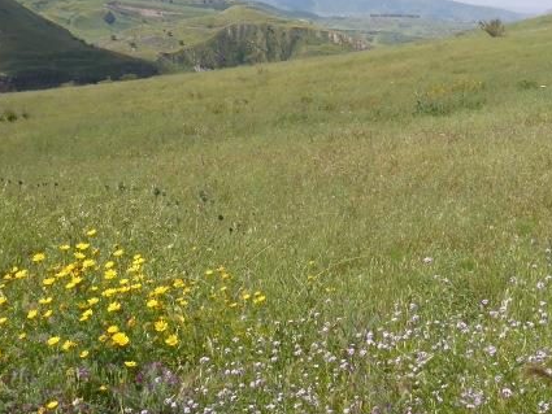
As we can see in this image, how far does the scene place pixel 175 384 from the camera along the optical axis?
4513 mm

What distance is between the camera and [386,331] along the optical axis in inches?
202

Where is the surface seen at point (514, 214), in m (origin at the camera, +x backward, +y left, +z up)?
(-8.48, -2.77, -0.08)

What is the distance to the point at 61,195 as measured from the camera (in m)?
12.1

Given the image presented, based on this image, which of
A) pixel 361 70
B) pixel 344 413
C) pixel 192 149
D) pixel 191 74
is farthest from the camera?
pixel 191 74

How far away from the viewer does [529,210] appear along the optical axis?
28.1 ft

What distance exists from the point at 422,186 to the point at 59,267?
6049 mm

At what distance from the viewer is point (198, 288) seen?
6.03 metres

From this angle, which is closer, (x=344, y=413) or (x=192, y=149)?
(x=344, y=413)

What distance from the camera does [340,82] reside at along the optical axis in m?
34.1

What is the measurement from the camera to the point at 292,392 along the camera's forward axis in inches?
170

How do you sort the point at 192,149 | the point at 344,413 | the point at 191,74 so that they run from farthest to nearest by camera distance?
the point at 191,74 → the point at 192,149 → the point at 344,413

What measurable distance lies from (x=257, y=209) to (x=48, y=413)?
612cm

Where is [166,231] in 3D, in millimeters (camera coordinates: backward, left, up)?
(-8665, 1274, -275)

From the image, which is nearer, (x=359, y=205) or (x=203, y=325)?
(x=203, y=325)

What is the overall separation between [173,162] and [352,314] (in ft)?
37.3

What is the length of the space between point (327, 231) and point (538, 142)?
6.35 m

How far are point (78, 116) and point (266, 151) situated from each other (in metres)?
19.1

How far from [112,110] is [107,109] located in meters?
1.15

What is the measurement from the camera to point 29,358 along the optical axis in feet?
15.9

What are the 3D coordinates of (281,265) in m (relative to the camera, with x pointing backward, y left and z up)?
(-7.09, -0.05, -0.55)

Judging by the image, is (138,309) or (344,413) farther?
(138,309)

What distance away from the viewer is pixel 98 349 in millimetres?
4816
